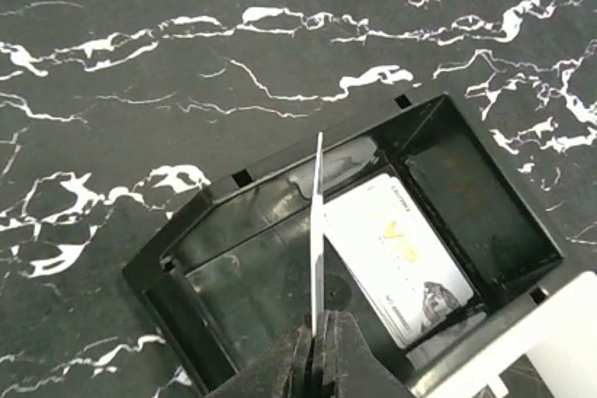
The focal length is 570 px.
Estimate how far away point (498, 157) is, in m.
0.280
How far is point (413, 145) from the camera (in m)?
0.324
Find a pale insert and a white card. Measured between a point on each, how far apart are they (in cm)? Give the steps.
Pale insert: at (580, 368), depth: about 30.7 cm
White card: at (401, 259), depth: about 32.9 cm
Gap in the image plane: about 11.1 cm
Depth gap = 32.9 - 30.7 = 2.2 cm
Distance = sqrt(gap in the image plane^2 + depth gap^2) = sqrt(11.1^2 + 2.2^2) = 11.3 cm
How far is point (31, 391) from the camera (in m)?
0.261
